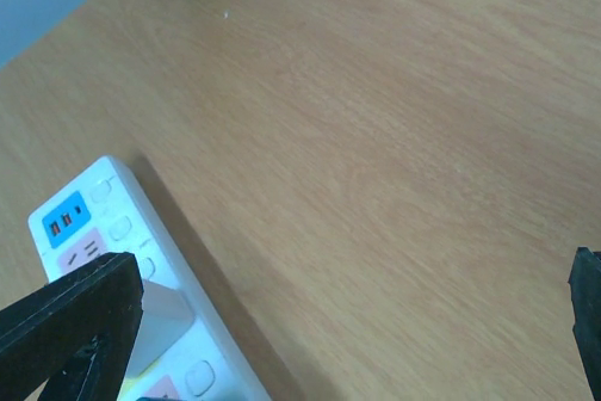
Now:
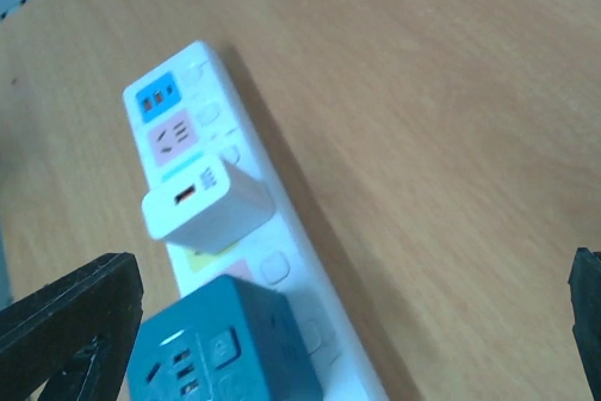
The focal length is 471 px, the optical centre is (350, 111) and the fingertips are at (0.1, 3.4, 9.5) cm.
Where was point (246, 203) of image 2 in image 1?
[163, 316]
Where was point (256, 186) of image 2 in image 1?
[174, 296]
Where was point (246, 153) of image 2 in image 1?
[161, 263]
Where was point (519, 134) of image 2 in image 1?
[417, 201]
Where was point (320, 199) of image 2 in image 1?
[241, 297]
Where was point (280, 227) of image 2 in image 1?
[202, 333]
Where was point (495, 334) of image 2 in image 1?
[420, 400]
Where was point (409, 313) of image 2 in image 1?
[338, 396]
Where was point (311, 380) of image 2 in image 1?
out of view
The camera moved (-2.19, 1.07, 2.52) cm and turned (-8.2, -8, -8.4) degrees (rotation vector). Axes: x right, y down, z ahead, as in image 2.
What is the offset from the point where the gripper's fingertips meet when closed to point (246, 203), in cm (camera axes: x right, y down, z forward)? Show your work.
In image 1: (163, 316)
Lens distortion: small, but the parallax is too slight for a reliable depth
Estimated depth: about 25.3 cm
Right of the camera = (x - centre x) * depth / focal length = (246 - 350) * 25.3 / 471 = -5.6 cm
Down from the camera = (y - centre y) * depth / focal length = (203 - 111) * 25.3 / 471 = 4.9 cm
Offset = (right, down, depth) - fingertips = (-5.6, 4.9, 25.3) - (0.1, 3.4, 9.5) = (-5.7, 1.5, 15.8) cm
Between the fingers? no
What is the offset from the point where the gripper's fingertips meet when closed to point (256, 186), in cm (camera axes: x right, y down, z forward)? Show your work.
In image 1: (174, 296)
Lens distortion: small, but the parallax is too slight for a reliable depth
Estimated depth: about 27.3 cm
Right of the camera = (x - centre x) * depth / focal length = (256 - 350) * 27.3 / 471 = -5.4 cm
Down from the camera = (y - centre y) * depth / focal length = (186 - 111) * 27.3 / 471 = 4.3 cm
Offset = (right, down, depth) - fingertips = (-5.4, 4.3, 27.3) - (0.1, 3.4, 9.5) = (-5.5, 0.9, 17.8) cm
Between the fingers? no
